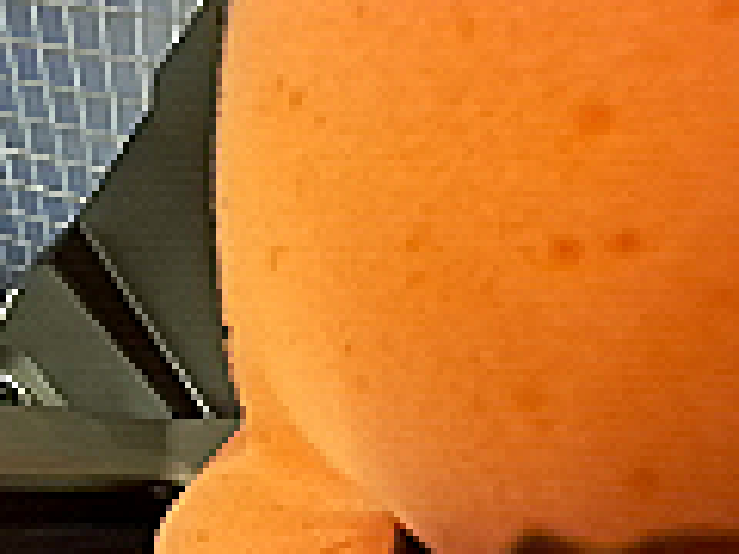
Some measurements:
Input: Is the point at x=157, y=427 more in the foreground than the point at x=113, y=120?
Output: Yes.
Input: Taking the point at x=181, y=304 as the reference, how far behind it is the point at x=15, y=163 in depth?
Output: 13.0 inches.
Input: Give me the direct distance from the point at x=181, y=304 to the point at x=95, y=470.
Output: 8.8 inches.
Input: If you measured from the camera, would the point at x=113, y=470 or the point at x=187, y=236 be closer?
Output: The point at x=113, y=470.
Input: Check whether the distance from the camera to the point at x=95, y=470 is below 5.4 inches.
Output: No.
